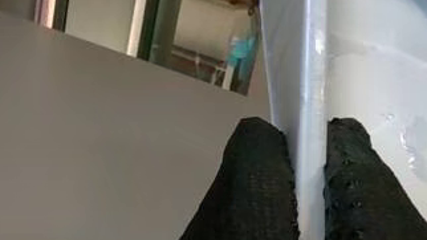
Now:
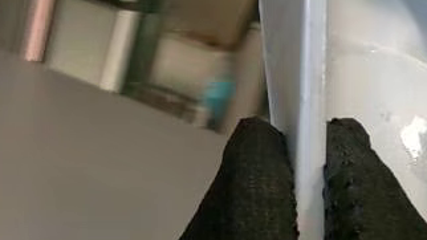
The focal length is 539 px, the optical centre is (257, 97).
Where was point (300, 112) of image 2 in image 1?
moved
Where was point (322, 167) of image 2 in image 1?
moved
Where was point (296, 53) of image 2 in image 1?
moved
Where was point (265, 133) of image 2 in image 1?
on the gripper
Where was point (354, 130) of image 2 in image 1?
on the gripper
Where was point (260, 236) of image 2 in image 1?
on the gripper
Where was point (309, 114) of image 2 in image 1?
moved
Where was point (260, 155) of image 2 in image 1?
on the gripper
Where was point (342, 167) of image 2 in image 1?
on the gripper
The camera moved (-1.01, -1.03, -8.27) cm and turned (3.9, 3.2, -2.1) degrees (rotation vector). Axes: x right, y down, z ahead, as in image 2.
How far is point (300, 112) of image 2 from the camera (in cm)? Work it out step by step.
Match in image 1: it moved, so can't triangulate
Estimated depth ≈ 8.3 cm
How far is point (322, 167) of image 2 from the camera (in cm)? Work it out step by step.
Match in image 1: it moved, so can't triangulate
Estimated depth ≈ 7.9 cm
